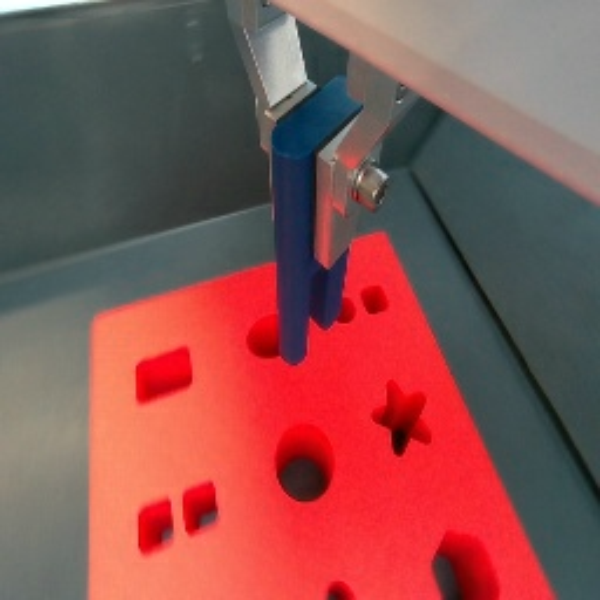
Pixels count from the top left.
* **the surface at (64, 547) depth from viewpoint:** 23.8 centimeters
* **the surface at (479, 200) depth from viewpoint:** 34.8 centimeters
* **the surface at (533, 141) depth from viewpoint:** 6.4 centimeters
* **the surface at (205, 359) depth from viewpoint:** 24.6 centimeters
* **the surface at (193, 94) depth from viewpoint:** 31.4 centimeters
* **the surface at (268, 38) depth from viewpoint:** 11.8 centimeters
